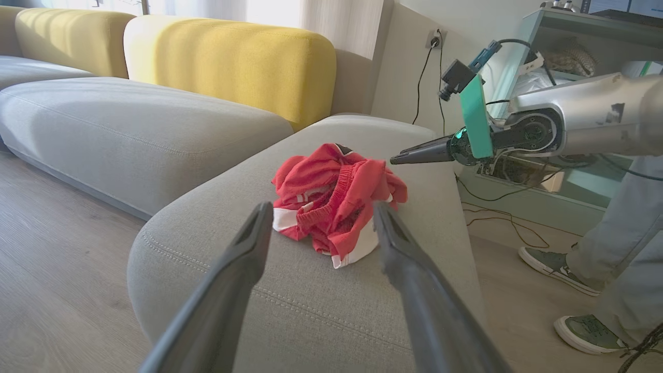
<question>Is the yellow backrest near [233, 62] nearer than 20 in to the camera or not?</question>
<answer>No</answer>
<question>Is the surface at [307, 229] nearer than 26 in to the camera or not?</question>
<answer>Yes</answer>
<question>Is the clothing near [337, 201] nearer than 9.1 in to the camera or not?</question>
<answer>No</answer>
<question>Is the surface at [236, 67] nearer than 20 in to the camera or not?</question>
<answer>No</answer>
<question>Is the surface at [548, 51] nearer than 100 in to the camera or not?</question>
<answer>Yes</answer>
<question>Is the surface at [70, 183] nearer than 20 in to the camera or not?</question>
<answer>No</answer>
